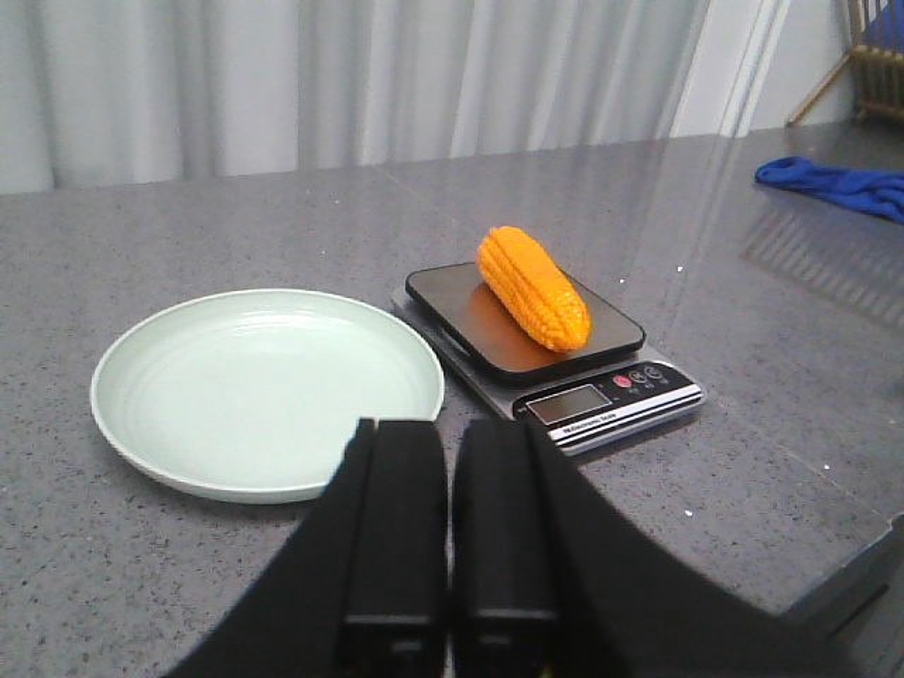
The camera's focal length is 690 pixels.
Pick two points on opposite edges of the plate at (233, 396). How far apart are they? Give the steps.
True size ≈ 19.0 cm
Opposite edges: (91, 396), (442, 396)
Apparent size = 442 − 91 = 351 px
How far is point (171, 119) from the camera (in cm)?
69.0
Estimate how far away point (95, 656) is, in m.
0.277
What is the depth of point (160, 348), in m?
0.439
